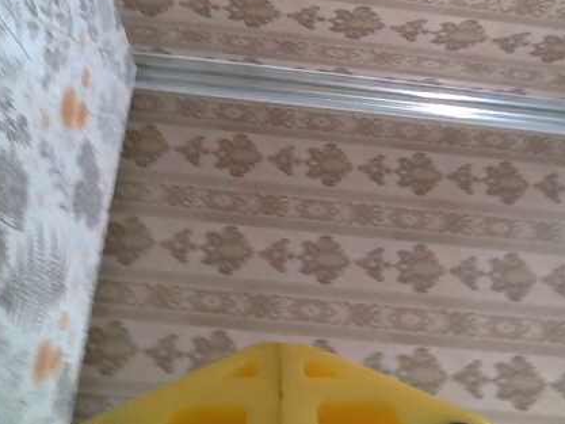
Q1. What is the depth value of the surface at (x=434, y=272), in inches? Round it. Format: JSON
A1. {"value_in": 30}

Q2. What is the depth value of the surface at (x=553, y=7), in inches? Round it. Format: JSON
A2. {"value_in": 24}

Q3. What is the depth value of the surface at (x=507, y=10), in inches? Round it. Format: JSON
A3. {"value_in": 24}

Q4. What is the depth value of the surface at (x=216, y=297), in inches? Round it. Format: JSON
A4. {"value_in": 28}

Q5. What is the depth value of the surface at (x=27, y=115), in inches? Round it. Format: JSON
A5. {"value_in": 16}

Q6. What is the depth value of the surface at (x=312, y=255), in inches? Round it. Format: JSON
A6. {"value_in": 29}

